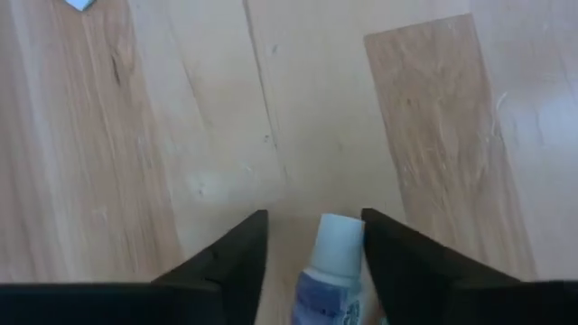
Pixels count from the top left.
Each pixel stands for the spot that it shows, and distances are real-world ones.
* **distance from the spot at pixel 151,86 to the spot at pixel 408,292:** 112 mm.
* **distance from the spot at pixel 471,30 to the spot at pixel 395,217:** 81 mm.
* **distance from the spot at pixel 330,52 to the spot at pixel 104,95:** 89 mm.
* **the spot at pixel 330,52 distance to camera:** 114 mm.
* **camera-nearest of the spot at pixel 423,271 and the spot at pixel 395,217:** The spot at pixel 423,271.
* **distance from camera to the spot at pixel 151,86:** 113 mm.
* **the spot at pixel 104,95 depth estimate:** 112 mm.
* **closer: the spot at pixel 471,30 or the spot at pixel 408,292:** The spot at pixel 408,292.
